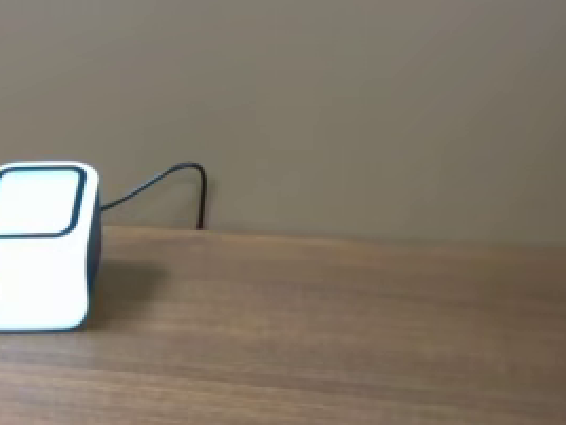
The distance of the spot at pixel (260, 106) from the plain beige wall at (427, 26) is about 150mm.
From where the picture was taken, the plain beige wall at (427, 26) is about 561mm away.
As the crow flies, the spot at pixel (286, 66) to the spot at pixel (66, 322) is 275mm.
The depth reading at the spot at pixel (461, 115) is 586mm.
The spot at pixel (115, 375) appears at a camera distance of 428mm.
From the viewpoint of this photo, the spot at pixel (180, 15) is 575mm away.
